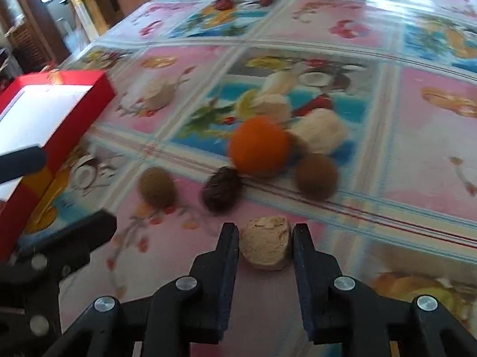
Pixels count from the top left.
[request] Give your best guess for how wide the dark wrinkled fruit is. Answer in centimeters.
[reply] 2.5 cm or so.
